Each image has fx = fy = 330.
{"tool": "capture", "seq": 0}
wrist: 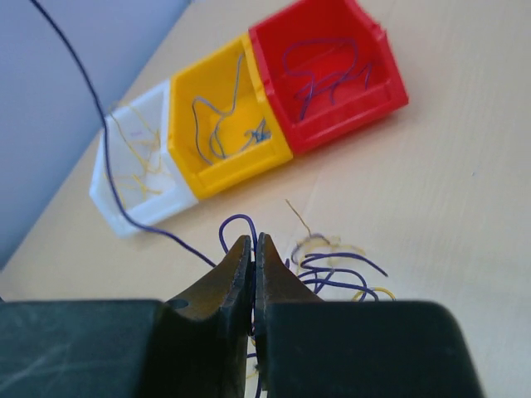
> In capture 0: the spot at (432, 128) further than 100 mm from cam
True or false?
True.
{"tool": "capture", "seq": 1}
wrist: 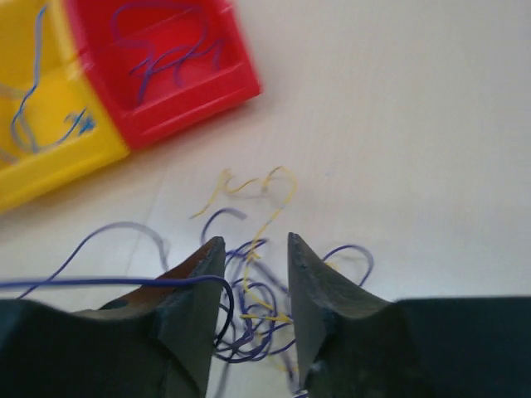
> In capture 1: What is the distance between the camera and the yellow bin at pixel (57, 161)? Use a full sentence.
The distance from the camera to the yellow bin at pixel (57, 161) is 242 mm.
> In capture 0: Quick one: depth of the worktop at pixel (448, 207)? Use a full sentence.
The distance from the camera to the worktop at pixel (448, 207) is 266 mm.
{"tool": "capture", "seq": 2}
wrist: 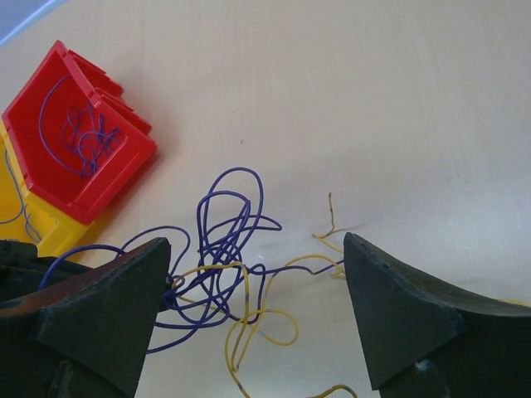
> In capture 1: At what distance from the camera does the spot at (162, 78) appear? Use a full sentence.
The z-distance from the camera to the spot at (162, 78) is 314 mm.
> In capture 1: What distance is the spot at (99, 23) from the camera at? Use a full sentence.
The spot at (99, 23) lies at roughly 295 mm from the camera.
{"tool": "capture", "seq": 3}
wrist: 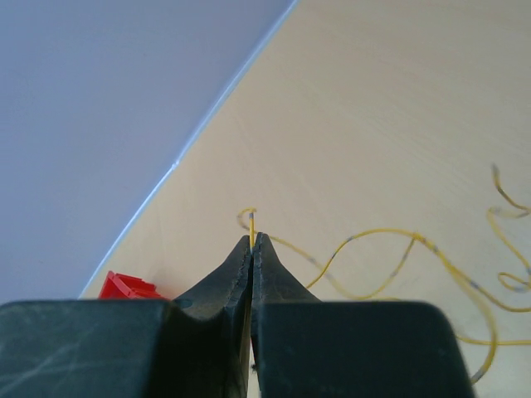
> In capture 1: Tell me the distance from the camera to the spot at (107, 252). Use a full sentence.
From where the picture was taken, the spot at (107, 252) is about 258 mm away.
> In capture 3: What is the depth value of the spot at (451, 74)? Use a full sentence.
Relative to the camera, the spot at (451, 74) sits at a depth of 315 mm.
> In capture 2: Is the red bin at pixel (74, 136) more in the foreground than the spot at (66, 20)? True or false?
True.
